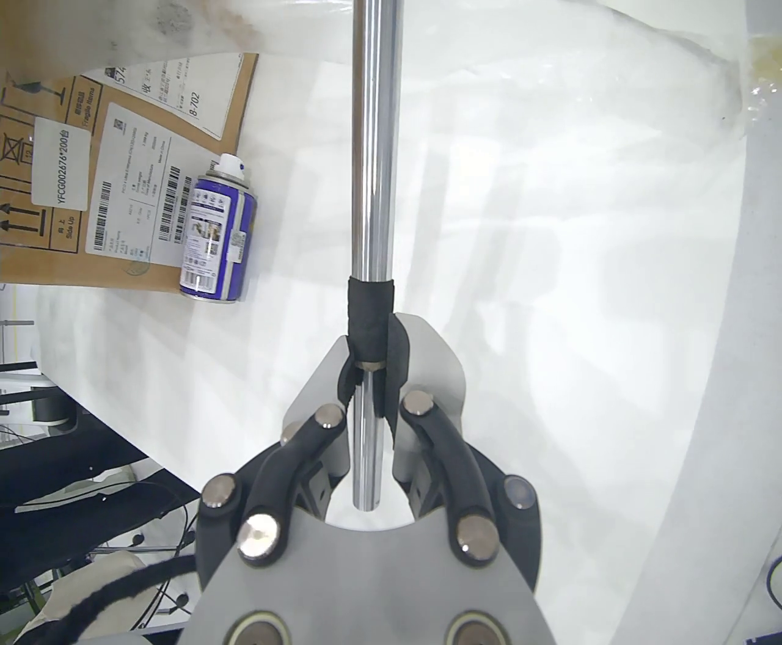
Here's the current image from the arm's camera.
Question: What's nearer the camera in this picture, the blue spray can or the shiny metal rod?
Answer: The shiny metal rod

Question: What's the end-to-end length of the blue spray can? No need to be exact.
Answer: 125 millimetres

